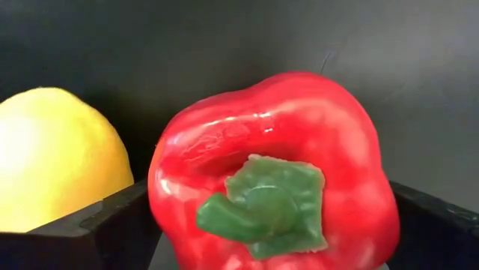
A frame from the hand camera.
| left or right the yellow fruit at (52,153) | Left |
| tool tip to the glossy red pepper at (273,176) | 0.043 meters |
